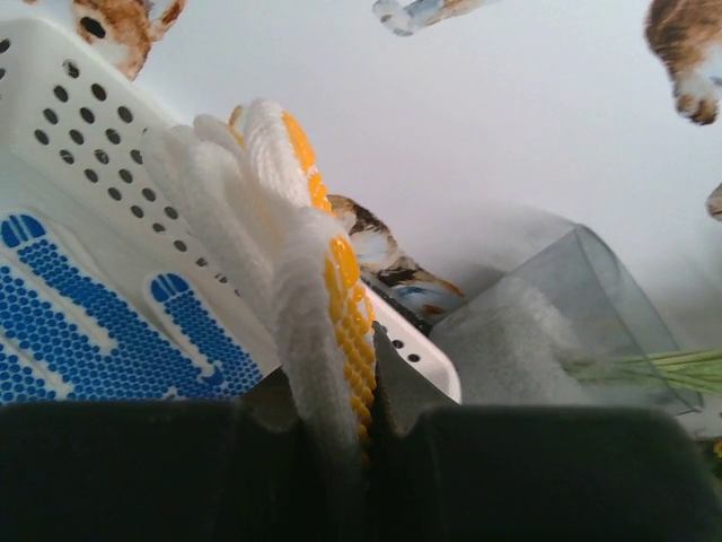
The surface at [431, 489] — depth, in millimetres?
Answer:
32 millimetres
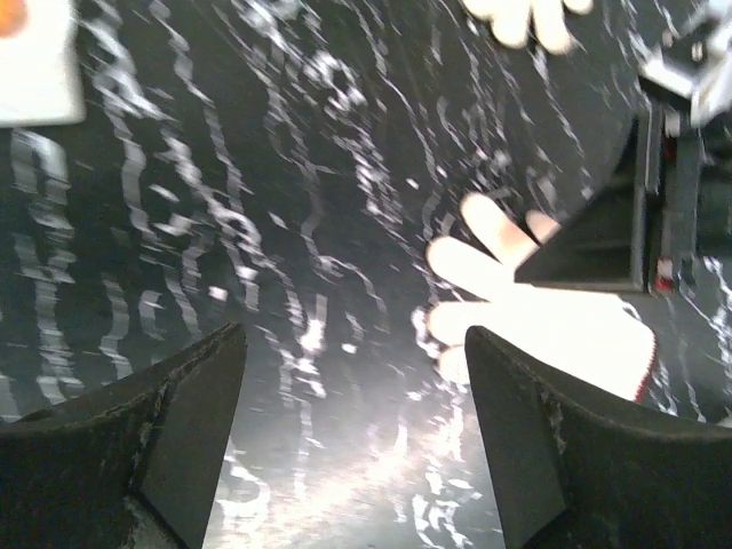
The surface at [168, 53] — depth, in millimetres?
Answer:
278 millimetres
